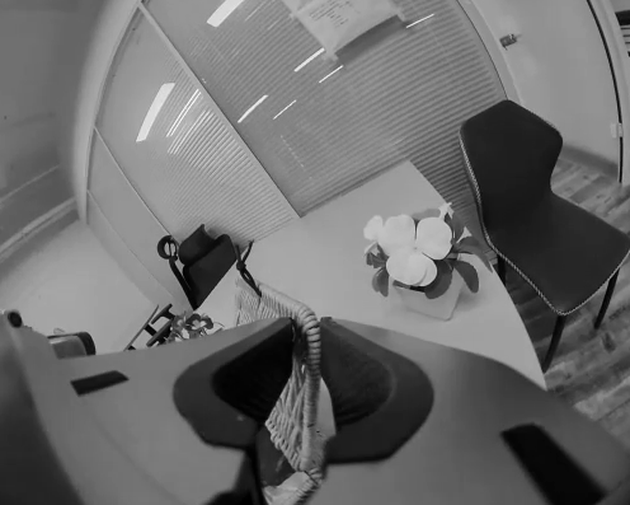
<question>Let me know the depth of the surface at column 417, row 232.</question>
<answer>around 16.3 centimeters</answer>
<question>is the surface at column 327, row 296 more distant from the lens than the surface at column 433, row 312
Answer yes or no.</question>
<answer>yes</answer>
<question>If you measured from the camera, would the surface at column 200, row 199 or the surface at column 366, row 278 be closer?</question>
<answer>the surface at column 366, row 278</answer>
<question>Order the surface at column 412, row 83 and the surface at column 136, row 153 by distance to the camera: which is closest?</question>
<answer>the surface at column 412, row 83</answer>
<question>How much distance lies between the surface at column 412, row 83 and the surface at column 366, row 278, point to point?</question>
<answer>around 72.0 centimeters</answer>
